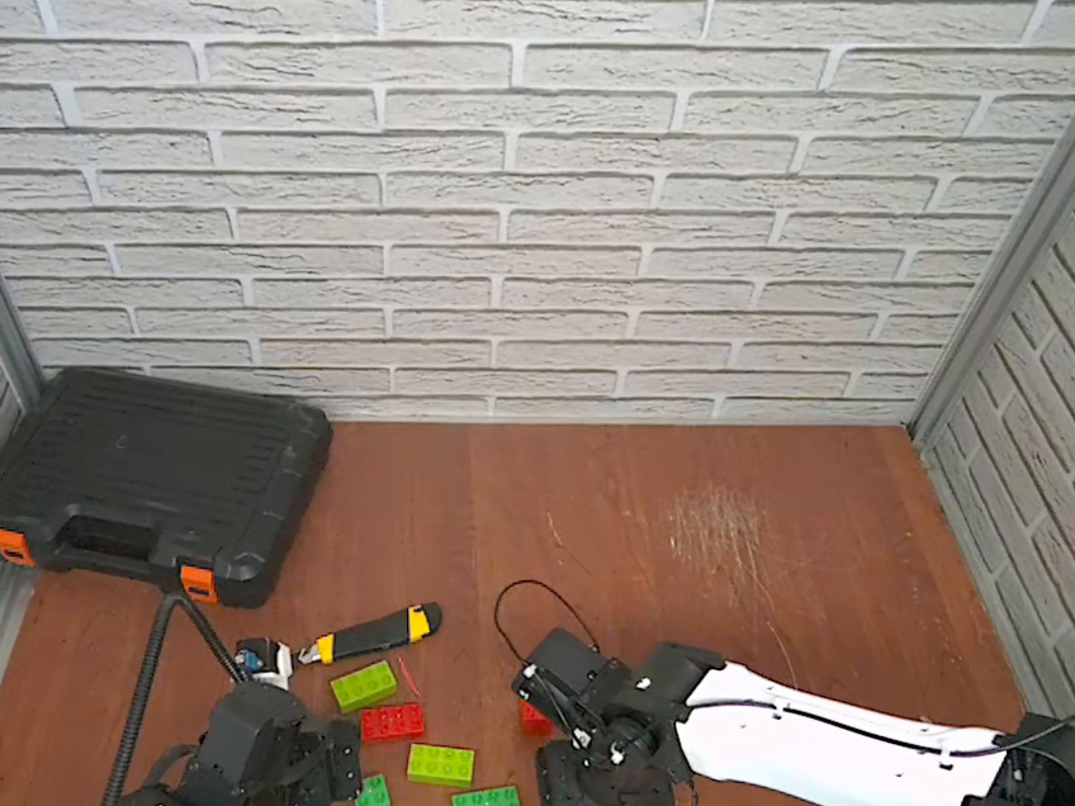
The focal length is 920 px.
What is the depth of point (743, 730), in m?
0.562
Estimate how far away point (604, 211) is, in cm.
104.1
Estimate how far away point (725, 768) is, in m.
0.582
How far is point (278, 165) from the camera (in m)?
0.992
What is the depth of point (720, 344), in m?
1.186
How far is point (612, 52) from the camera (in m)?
0.898
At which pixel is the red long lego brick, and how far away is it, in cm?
(377, 724), 94.0 cm
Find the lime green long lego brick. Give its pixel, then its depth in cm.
(363, 687), 96.9 cm
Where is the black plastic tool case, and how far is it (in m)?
(208, 492), 1.057 m
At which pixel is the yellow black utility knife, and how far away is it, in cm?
(415, 622), 102.3 cm
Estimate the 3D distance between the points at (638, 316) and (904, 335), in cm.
34.2
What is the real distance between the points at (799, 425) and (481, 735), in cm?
64.5
